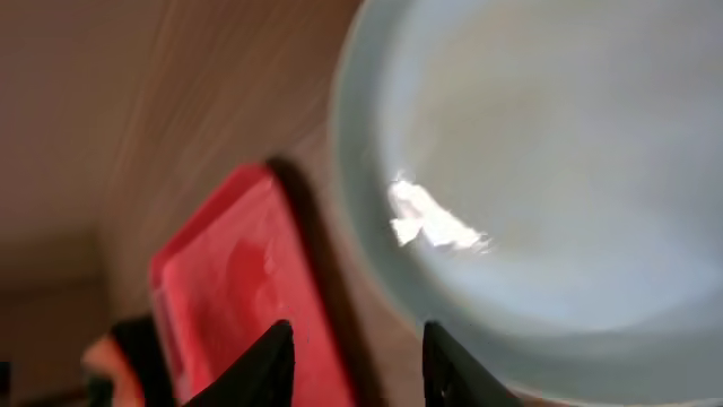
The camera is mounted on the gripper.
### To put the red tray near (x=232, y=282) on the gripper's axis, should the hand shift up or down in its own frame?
down

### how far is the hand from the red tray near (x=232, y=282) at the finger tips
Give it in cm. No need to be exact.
30 cm

